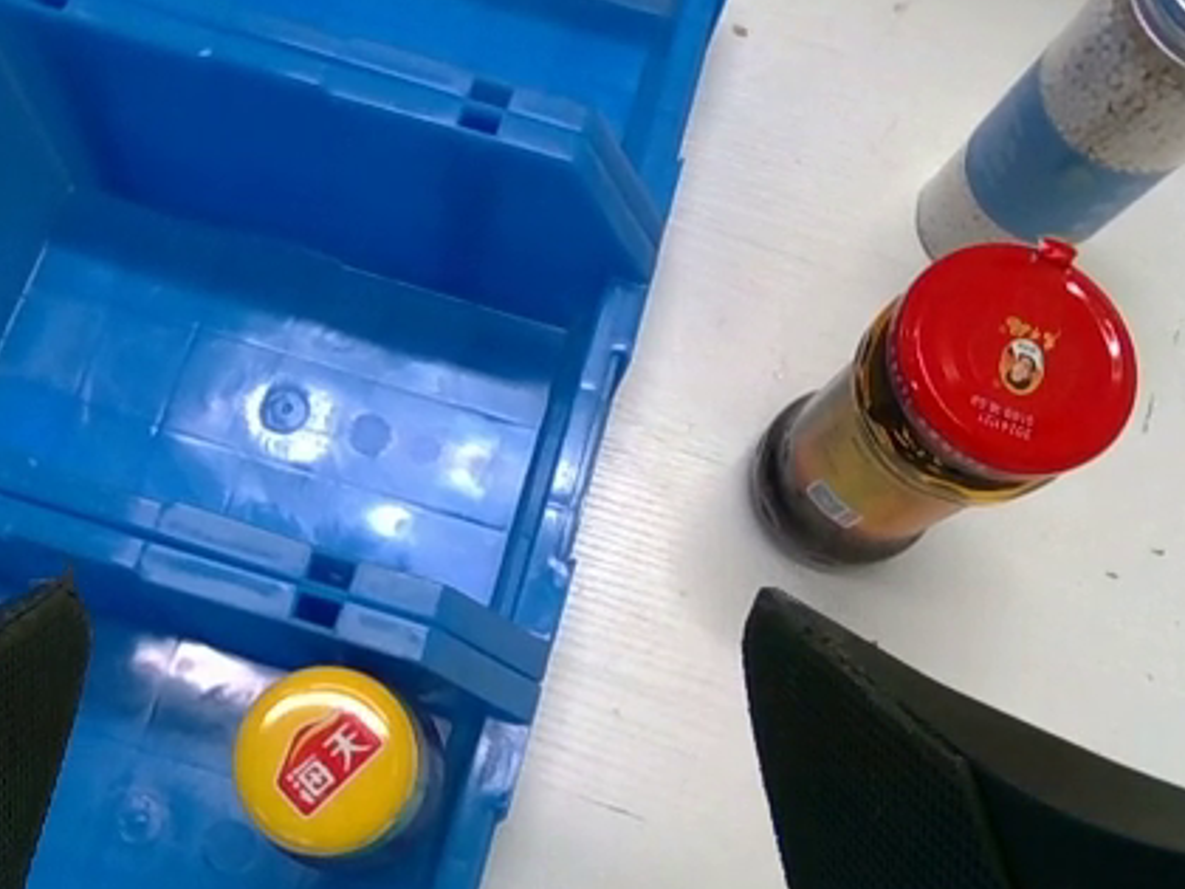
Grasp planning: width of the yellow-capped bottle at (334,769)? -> About 3.7 cm.
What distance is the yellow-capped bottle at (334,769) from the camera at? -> About 19.6 cm.
